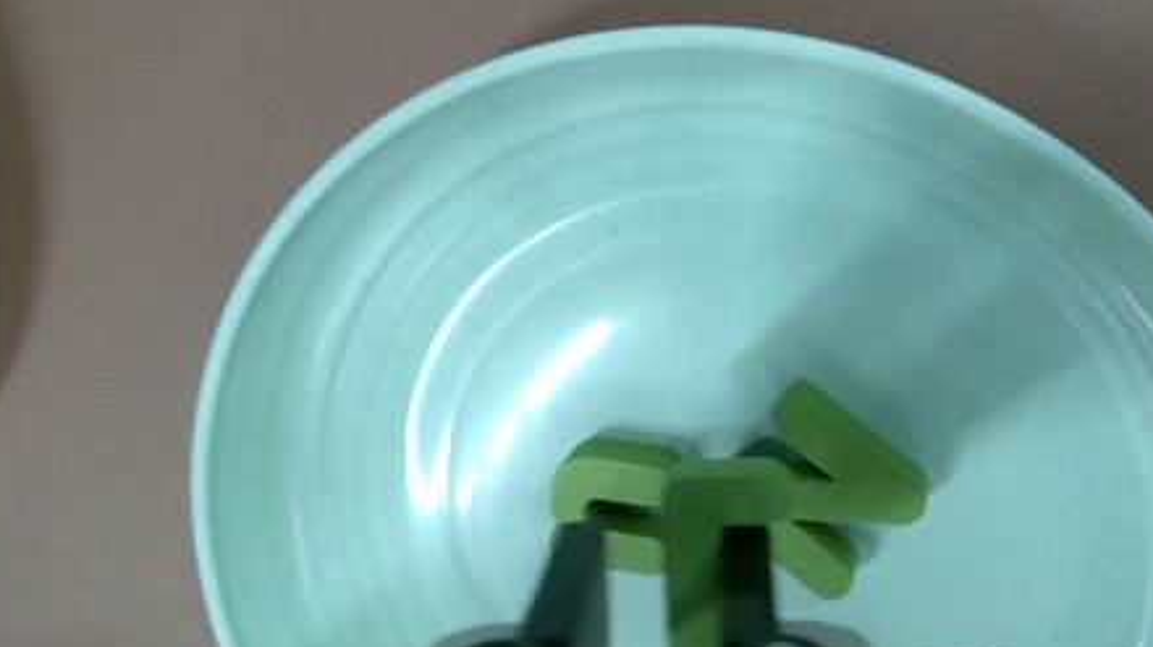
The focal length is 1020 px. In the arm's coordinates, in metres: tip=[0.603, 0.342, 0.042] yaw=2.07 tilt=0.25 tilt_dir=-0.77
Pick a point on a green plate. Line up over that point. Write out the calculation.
Green plate: pixel (627, 234)
Spot straight below the gripper: (663, 574)
Gap right in the image ≈ -0.016 m
Gap up in the image ≈ 0.048 m
Image right, in the arm's axes = (cos(yaw), sin(yaw)) = (cos(2.07), sin(2.07)) = (-0.479, 0.878)
Image up, in the arm's axes = (-sin(yaw), cos(yaw)) = (-0.878, -0.479)
Move = gap right * image right + gap up * image up = -0.016 * (-0.479, 0.878) + 0.048 * (-0.878, -0.479) = (-0.034, -0.037) m
New position = tip + move = (0.603, 0.342) + (-0.034, -0.037) = (0.569, 0.305) m
Length of the move = sqrt((-0.034)^2 + (-0.037)^2) = 0.050 m
Lined up before the move (within 0.02 m)? 0.050 >= 0.02, so no
